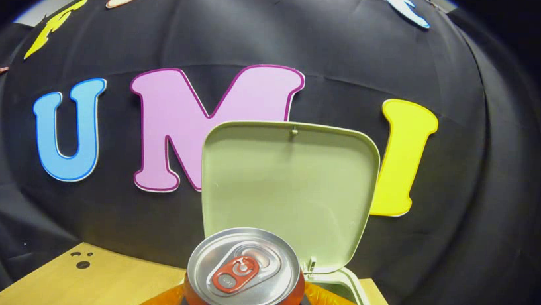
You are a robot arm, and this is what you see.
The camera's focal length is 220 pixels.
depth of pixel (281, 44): 15 inches.
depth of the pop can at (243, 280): 3 inches.
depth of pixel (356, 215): 8 inches.
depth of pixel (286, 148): 8 inches.
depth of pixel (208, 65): 15 inches.
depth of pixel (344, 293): 7 inches.
